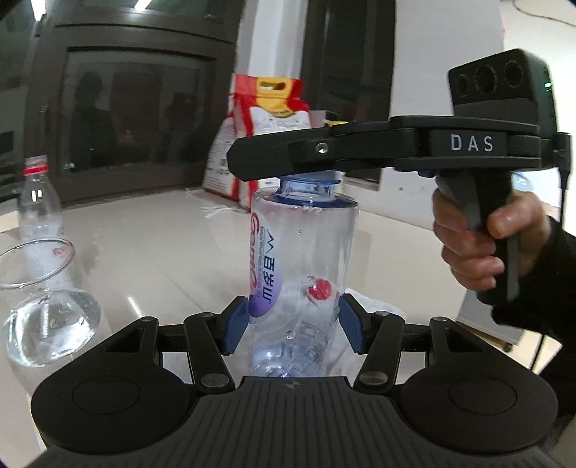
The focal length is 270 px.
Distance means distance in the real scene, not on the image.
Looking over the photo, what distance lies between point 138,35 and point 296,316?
91.8cm

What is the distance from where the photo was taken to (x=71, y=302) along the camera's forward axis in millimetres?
106

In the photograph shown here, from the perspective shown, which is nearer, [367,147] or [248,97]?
[367,147]

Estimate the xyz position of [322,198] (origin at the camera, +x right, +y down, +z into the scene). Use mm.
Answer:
(13, -18, 122)

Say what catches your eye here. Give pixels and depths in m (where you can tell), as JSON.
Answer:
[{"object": "pale tabletop", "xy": [162, 245], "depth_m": 0.432}, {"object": "glass", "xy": [40, 302]}, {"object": "bottle", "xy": [302, 274], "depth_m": 0.122}]

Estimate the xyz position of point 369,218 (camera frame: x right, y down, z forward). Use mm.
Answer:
(197, -50, 702)

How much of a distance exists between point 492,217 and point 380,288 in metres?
0.248

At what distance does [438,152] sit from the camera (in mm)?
79

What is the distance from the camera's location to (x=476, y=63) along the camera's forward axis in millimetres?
124

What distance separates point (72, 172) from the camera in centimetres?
57.7

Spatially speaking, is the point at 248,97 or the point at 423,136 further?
the point at 248,97

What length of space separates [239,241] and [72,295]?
1.226 feet

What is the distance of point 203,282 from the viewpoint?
1.099ft

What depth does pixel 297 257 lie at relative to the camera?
120 mm

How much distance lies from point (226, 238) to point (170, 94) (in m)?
0.603

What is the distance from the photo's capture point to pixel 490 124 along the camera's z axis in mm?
73

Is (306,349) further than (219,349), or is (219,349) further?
(306,349)

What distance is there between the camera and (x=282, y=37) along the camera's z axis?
824 mm
